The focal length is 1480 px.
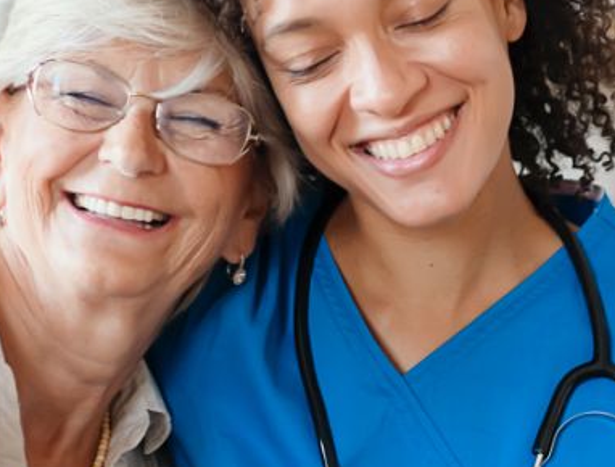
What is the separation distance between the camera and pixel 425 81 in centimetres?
131

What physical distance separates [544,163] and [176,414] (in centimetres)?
48

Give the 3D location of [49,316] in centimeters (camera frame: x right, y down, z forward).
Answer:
(-24, 8, 139)

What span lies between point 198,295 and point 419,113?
37 centimetres

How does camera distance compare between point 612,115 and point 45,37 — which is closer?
point 45,37

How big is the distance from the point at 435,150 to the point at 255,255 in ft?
1.04

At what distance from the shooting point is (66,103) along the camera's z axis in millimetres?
1352

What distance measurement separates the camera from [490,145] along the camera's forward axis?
135 centimetres

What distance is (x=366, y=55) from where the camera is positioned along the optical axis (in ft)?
4.25

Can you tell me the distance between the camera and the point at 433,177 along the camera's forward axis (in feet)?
4.35

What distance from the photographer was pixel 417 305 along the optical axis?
150 centimetres

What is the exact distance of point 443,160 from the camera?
133 centimetres

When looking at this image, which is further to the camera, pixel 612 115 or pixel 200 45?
pixel 612 115

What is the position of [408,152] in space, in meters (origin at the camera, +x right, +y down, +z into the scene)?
(0.09, -0.07, 1.32)

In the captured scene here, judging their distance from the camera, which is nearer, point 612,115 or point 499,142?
point 499,142

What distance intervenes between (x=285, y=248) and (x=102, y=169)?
0.97 feet

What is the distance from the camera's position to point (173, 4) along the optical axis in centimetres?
137

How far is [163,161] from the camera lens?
1361 millimetres

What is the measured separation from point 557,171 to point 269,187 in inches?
12.6

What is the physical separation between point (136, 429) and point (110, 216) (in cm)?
25

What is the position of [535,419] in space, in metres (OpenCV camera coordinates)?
(0.21, 0.17, 1.40)
